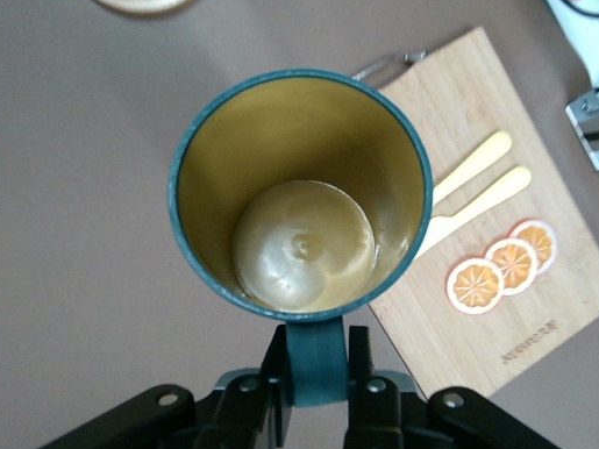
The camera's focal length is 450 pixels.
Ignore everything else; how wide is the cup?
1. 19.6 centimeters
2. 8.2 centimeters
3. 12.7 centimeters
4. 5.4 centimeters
2. 8.2 centimeters
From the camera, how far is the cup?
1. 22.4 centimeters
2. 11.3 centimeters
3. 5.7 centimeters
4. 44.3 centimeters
1. 22.4 centimeters
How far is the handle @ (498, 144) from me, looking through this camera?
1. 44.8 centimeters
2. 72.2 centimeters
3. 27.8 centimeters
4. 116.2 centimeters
1. 44.8 centimeters
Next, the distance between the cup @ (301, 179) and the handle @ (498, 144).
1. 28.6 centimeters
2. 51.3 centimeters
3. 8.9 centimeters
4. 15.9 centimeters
1. 28.6 centimeters
